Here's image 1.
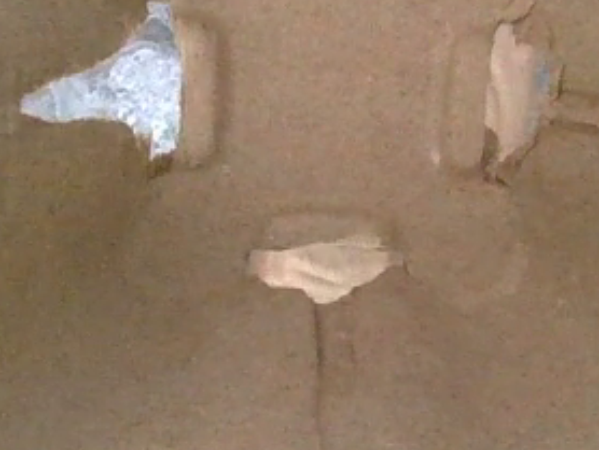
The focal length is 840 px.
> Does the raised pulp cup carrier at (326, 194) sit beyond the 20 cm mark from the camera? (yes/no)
No.
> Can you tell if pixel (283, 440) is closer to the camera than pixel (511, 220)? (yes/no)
Yes.
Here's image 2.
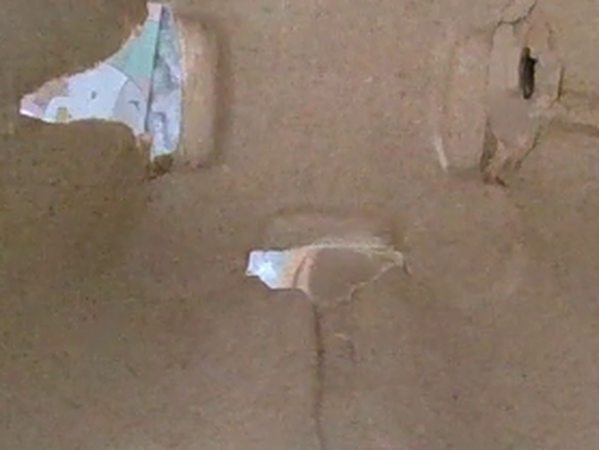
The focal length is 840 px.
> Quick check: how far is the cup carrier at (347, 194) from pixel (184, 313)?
2.7 cm.
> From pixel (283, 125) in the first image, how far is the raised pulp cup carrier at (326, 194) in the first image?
1.1 cm.
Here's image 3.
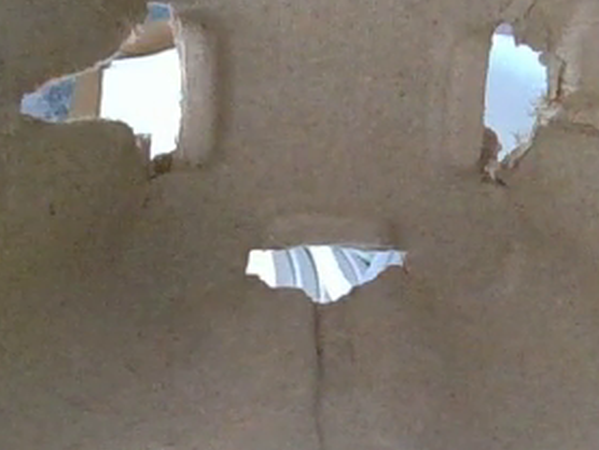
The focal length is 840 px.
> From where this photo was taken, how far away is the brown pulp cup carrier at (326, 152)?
11.1 cm.
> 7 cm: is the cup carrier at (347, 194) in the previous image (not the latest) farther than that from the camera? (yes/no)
Yes.
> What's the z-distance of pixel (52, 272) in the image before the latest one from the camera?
9.6 cm.
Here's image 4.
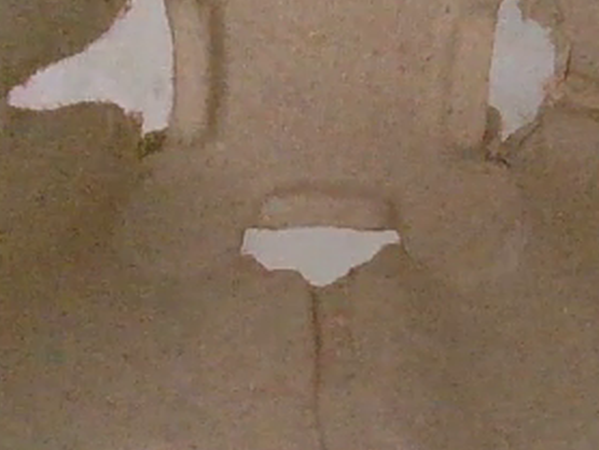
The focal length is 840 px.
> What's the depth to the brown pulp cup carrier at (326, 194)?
11.8 cm.
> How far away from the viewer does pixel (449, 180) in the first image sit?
11.5 cm.
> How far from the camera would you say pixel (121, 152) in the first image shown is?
10.6 cm.
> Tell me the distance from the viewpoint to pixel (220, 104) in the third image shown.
10.9 cm.
